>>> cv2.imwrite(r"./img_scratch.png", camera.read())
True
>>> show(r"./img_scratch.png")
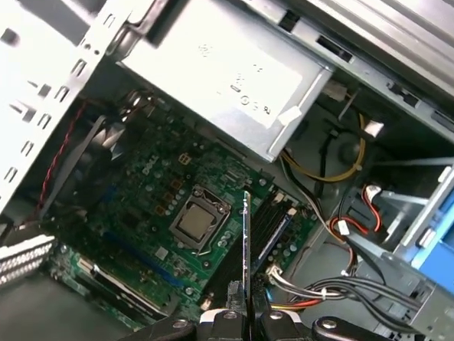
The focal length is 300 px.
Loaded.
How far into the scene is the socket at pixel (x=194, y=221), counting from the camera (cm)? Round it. It's about 36 centimeters away.
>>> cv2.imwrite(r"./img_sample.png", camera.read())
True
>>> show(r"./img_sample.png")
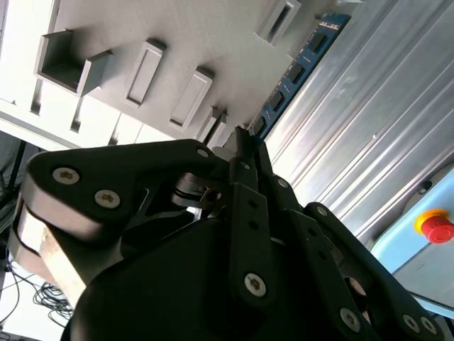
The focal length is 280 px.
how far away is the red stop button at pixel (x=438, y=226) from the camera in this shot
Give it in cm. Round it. It's 28 centimeters away.
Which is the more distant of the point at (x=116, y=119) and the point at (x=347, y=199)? The more distant is the point at (x=347, y=199).
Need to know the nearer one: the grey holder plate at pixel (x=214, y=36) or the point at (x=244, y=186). The point at (x=244, y=186) is nearer.
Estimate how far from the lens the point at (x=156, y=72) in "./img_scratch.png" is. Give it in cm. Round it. It's 22 centimeters away.
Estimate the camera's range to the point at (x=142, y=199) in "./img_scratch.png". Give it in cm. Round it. The depth is 36 centimeters.
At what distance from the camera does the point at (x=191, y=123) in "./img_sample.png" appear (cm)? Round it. Around 28 centimeters.
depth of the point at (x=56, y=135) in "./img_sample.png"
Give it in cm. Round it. The camera is 29 centimeters from the point at (x=56, y=135) in "./img_sample.png".
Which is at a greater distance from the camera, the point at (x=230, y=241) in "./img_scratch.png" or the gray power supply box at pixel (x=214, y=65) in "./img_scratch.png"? My answer is the point at (x=230, y=241) in "./img_scratch.png".
